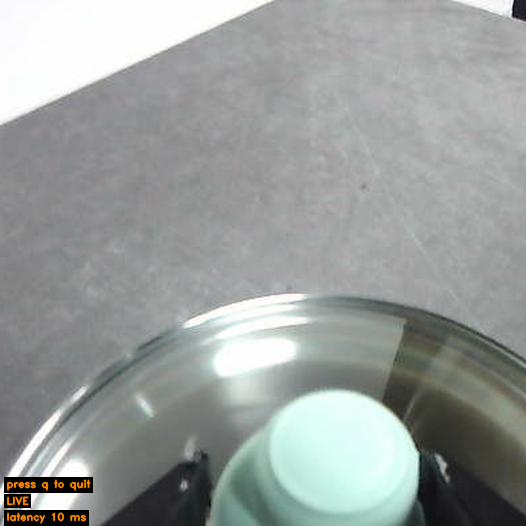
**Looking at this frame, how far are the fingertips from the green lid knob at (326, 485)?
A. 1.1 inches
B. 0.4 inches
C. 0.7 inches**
A

